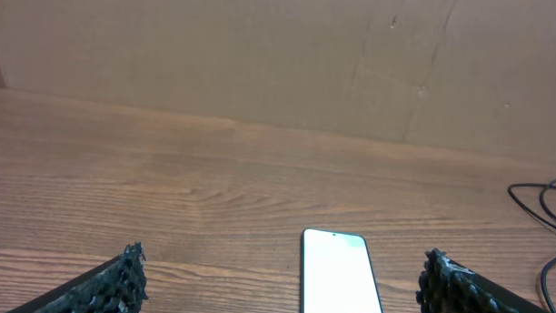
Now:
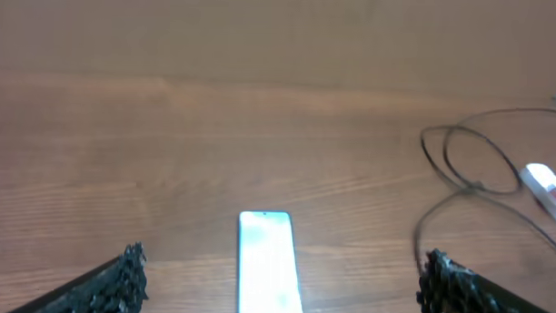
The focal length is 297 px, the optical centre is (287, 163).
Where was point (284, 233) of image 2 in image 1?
[360, 256]
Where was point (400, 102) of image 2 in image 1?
[473, 159]
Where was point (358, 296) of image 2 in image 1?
out of view
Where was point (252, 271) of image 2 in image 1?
[320, 294]
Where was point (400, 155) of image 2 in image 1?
[487, 203]
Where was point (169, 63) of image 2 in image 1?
[238, 105]
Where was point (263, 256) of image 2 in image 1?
[333, 279]
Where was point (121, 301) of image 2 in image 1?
on the gripper
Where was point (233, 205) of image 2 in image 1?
[296, 224]
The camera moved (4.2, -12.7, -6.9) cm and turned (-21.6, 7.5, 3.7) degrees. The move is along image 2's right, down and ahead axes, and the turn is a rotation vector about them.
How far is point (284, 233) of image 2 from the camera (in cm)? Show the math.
In image 1: (360, 256)
Lens distortion: small
With the camera's turn undone = (360, 256) rotated by (21.6, -7.5, -3.7) degrees = (319, 137)
Shift in y = 137 − 233 = -96 px
Pixels from centre = 137 − 163 = -26 px
Depth = (focal length × move down − pixels from centre × move ahead) ÷ shift = (297 × (-12.7) − (-26) × (-6.9)) ÷ (-96) = (-3771.9 − 179.4) ÷ (-96) = -3951.3 ÷ (-96) = 41.2 cm
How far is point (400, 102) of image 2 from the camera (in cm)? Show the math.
In image 1: (473, 159)
Lens distortion: small
With the camera's turn undone = (473, 159) rotated by (21.6, -7.5, -3.7) degrees = (431, 34)
Shift in y = 34 − 102 = -68 px
Pixels from centre = 34 − 163 = -129 px
Depth = (focal length × move down − pixels from centre × move ahead) ÷ shift = (297 × (-12.7) − (-129) × (-6.9)) ÷ (-68) = (-3771.9 − 890.1) ÷ (-68) = -4662 ÷ (-68) = 68.6 cm
